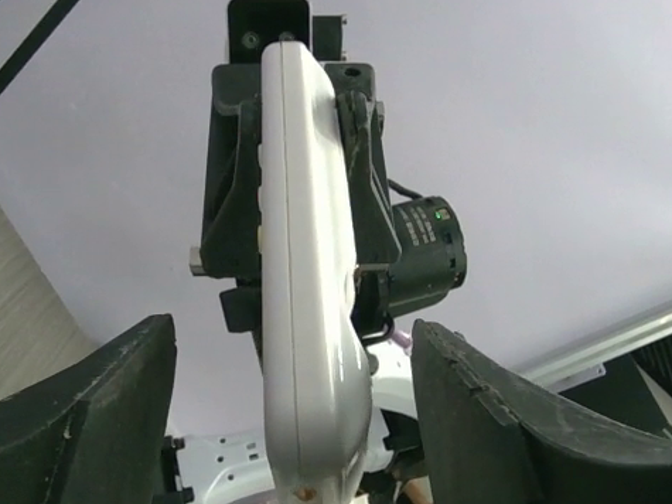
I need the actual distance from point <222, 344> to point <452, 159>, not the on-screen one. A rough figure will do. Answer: Roughly 40 cm.
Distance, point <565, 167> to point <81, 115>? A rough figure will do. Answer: Roughly 61 cm.
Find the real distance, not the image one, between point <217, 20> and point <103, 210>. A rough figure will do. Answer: Roughly 28 cm.
